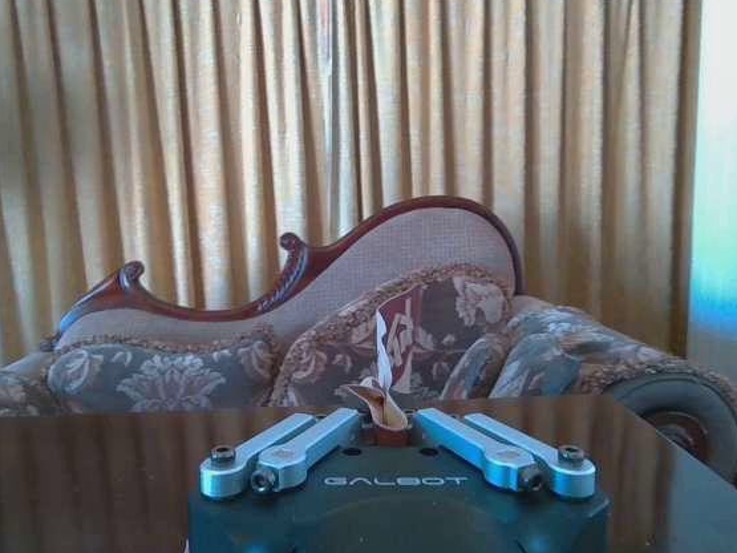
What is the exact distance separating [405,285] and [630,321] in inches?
56.76

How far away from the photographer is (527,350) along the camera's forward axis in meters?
1.17

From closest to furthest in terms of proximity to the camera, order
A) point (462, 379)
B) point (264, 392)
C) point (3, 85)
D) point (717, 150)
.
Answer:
1. point (462, 379)
2. point (264, 392)
3. point (717, 150)
4. point (3, 85)

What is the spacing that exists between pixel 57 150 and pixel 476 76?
1868 mm

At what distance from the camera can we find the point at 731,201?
181.6cm

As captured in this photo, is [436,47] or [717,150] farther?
[436,47]

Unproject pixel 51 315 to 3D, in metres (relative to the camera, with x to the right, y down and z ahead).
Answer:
(-1.471, 0.182, 2.350)

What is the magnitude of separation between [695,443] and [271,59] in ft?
6.67

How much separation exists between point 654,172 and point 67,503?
2579mm

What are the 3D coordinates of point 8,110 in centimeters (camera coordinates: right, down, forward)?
(-155.5, -71.6, 219.1)

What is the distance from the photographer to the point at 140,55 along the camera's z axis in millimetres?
2199

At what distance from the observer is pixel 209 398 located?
154.0cm

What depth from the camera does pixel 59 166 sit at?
224.1 cm

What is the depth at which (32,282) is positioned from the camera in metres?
2.31

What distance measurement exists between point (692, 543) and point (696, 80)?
2474 mm

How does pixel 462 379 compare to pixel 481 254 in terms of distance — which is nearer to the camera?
pixel 462 379

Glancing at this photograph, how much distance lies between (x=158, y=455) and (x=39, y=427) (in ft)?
0.65

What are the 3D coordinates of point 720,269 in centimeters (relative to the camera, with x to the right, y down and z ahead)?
(125.5, -2.5, 187.9)

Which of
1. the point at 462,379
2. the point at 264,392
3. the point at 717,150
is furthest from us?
the point at 717,150

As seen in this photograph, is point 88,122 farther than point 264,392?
Yes

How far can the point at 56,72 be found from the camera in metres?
2.19

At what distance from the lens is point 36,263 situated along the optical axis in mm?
2301

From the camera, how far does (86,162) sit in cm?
224.6
